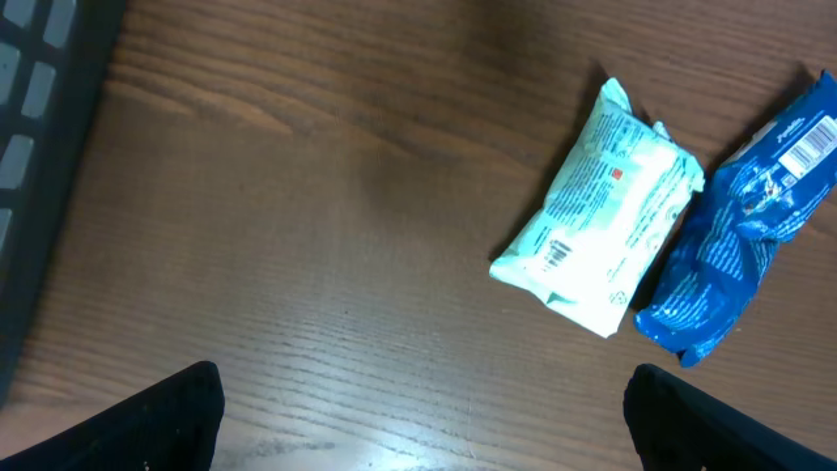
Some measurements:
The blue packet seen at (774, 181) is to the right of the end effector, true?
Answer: Yes.
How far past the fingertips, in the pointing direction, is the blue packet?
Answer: Roughly 16.2 centimetres ahead of the tips.
